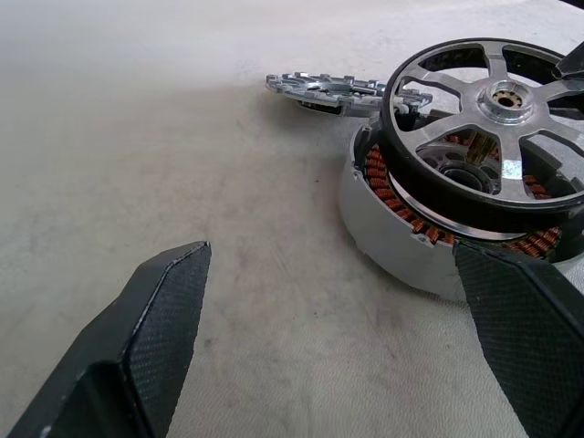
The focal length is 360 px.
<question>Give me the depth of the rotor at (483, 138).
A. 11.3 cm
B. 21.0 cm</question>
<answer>A</answer>
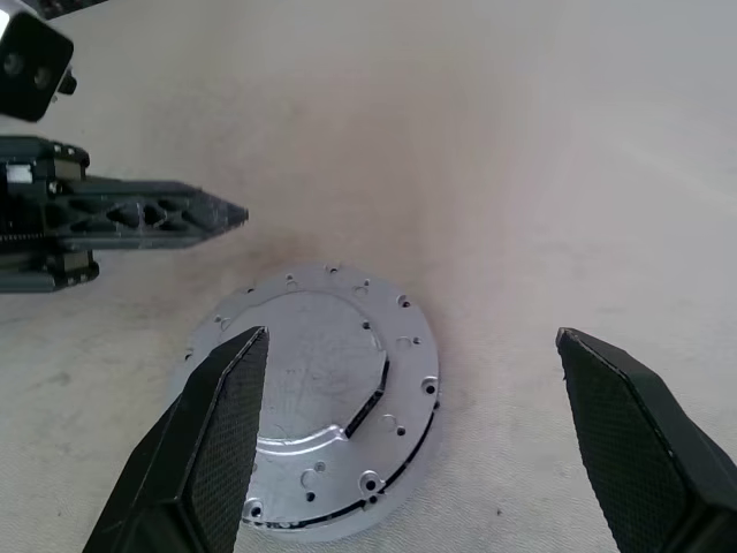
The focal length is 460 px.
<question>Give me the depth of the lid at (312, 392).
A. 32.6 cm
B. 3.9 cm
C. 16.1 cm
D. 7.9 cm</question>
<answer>C</answer>
